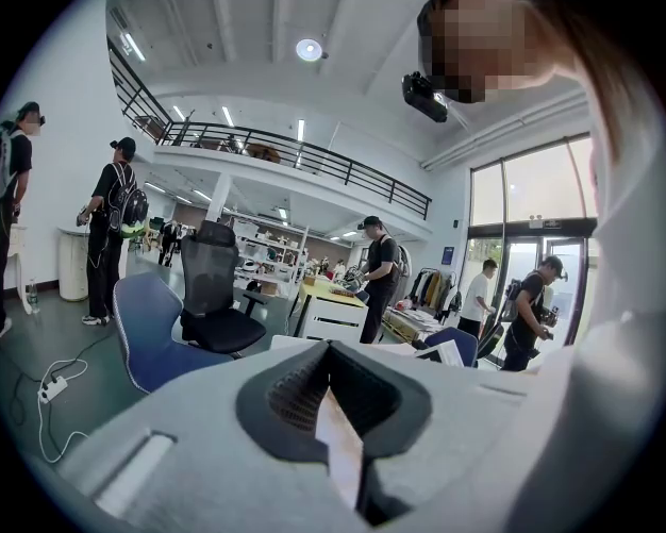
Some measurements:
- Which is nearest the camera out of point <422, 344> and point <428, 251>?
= point <422, 344>
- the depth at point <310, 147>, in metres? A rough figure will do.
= 3.2
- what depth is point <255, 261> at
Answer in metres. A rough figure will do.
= 3.3
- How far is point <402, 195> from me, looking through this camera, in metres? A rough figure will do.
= 4.1
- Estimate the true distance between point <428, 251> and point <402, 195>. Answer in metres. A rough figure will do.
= 1.7
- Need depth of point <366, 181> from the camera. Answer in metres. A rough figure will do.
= 3.8
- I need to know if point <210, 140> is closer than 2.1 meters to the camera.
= no
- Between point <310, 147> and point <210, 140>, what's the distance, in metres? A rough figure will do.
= 2.6
